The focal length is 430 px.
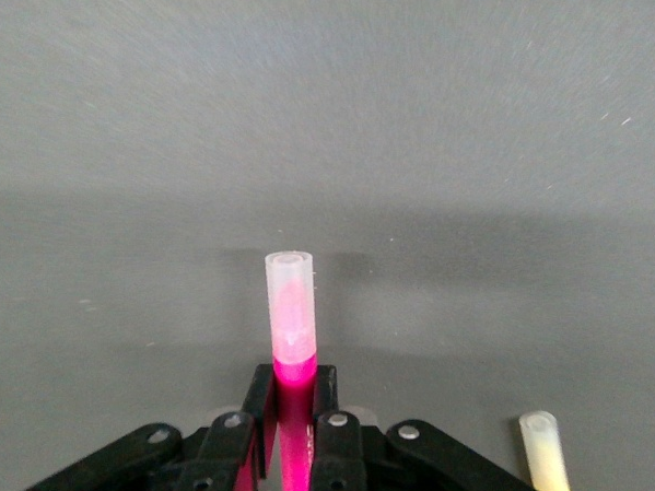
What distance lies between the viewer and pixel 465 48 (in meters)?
0.159

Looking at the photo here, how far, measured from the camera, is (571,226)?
17.6cm

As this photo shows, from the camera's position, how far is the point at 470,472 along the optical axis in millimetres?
94

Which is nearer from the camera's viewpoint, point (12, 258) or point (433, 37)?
point (433, 37)

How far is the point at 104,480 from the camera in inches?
3.66

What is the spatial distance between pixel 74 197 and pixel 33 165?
2.0cm

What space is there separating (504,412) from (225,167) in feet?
0.551

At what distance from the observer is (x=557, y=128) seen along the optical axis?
0.544ft

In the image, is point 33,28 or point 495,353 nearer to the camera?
point 33,28

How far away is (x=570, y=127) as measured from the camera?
0.166 metres

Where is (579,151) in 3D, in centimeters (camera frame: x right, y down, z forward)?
(10.0, -3.7, 16.8)

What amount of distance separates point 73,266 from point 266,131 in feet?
0.333

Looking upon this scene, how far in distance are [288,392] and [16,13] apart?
0.171m

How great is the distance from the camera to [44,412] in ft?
0.651

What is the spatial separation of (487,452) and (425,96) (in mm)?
167

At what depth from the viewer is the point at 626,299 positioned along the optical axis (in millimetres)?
184

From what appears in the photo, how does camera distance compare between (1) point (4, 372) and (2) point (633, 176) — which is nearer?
(2) point (633, 176)

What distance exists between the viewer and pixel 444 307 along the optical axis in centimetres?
18.5

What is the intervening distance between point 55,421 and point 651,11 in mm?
304

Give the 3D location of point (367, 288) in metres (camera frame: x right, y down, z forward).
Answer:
(0.017, 0.018, 0.182)

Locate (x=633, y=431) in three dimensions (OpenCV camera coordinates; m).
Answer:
(0.145, 0.088, 0.200)
